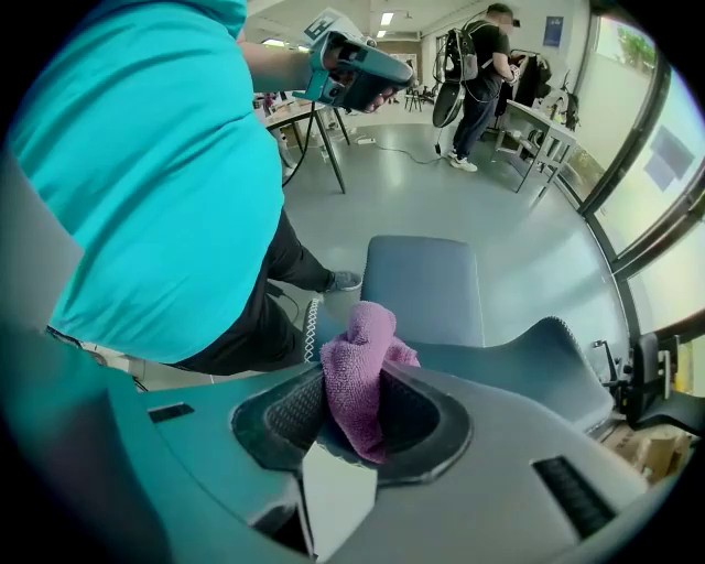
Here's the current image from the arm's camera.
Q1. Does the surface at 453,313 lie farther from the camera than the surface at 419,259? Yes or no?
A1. No

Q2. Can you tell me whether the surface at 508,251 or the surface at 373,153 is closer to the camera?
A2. Should be the surface at 508,251.

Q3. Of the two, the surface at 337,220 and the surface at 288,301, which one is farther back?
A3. The surface at 337,220 is the more distant one.

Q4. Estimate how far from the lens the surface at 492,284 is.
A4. Close to 89.9 cm.

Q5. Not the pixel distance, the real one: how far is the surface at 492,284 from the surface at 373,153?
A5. About 183.9 cm apart.

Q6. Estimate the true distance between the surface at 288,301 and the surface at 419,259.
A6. 83.3 cm

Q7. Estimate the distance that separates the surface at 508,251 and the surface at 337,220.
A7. Roughly 133.4 cm in a straight line.

